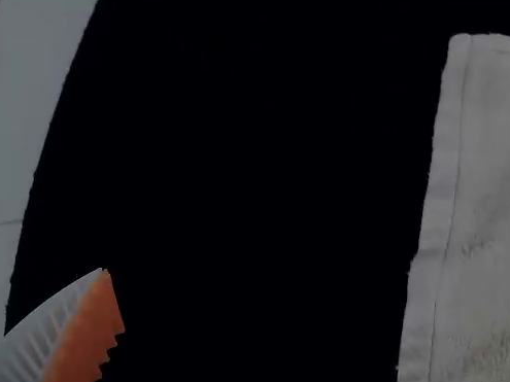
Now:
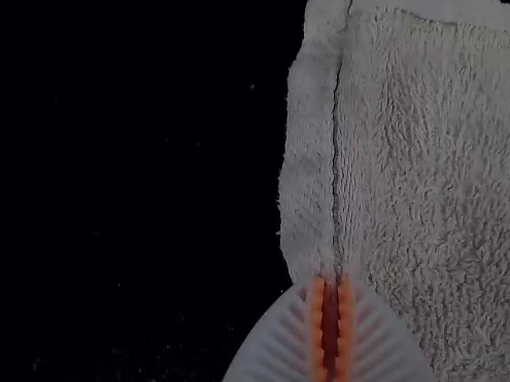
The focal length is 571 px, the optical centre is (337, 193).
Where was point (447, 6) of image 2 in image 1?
[505, 38]
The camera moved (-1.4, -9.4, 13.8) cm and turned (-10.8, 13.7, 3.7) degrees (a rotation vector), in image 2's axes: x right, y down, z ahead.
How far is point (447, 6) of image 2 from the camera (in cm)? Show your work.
Match in image 1: (505, 38)
Lens distortion: too large to triangulate
Depth by eye ≈ 14.6 cm
